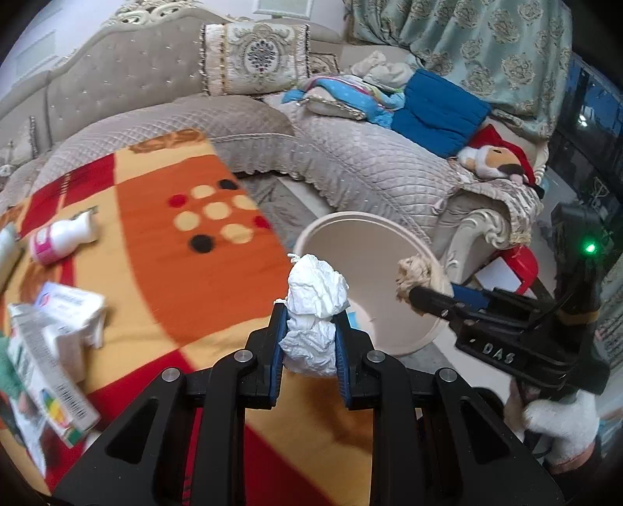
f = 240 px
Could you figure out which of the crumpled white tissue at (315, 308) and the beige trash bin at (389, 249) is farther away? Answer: beige trash bin
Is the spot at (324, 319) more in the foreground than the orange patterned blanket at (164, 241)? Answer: yes
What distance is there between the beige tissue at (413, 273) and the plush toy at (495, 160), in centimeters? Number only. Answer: 93.5
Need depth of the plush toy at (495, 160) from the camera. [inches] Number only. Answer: 27.3
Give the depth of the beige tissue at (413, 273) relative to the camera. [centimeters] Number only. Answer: 17.3
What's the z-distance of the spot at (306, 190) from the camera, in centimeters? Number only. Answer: 118.9
